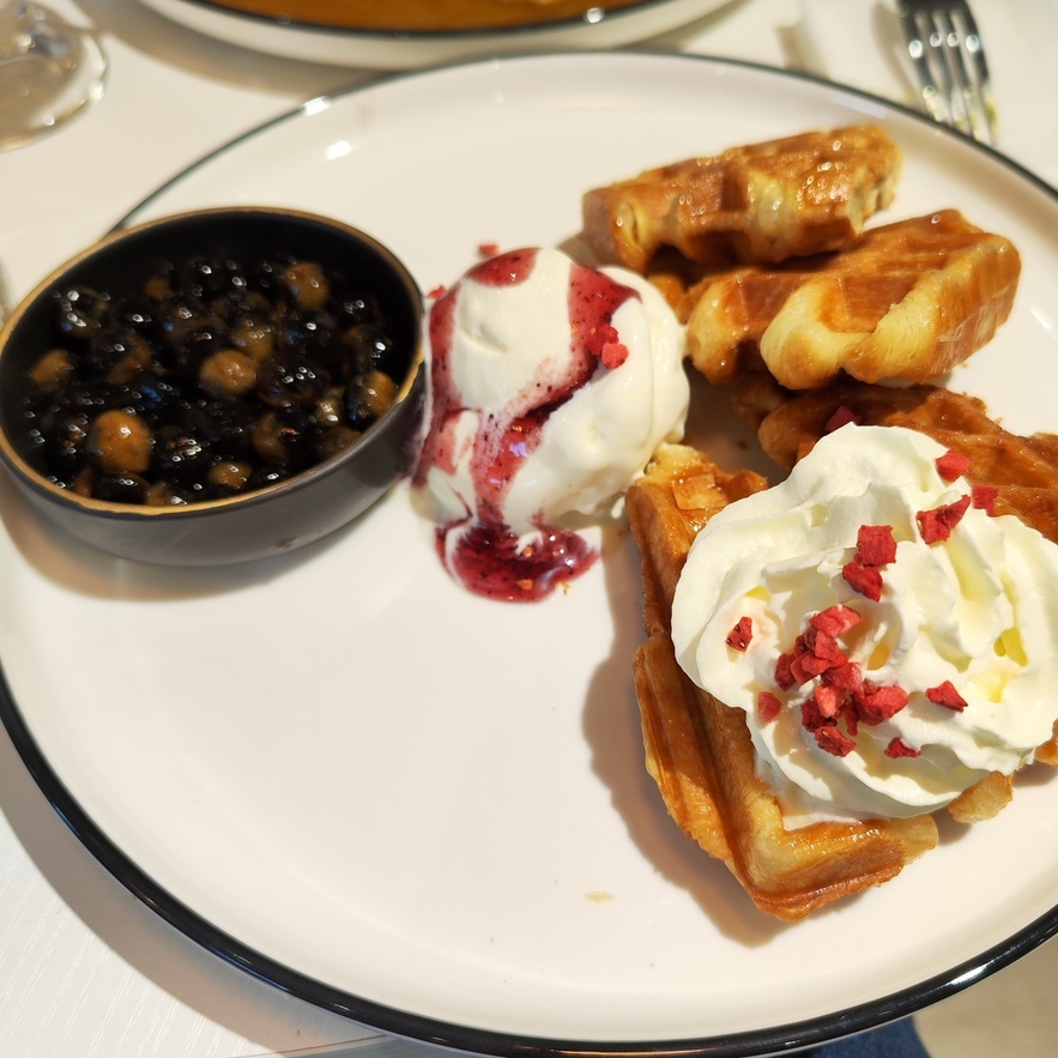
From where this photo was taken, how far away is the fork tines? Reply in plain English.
41.9 cm, roughly.
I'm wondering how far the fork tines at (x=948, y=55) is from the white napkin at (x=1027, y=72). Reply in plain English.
They're about 2.4 cm apart.
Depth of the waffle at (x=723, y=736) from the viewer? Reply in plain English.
The depth is 30.0 cm.
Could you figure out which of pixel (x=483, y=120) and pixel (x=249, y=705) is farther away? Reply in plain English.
I think pixel (x=483, y=120).
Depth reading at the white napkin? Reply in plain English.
The depth is 42.2 cm.
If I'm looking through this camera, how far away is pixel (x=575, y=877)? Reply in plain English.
Approximately 30.0 cm.
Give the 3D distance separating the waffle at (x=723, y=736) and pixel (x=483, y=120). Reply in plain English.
Close to 19.7 cm.
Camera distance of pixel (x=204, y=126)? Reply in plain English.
It's about 42.2 cm away.
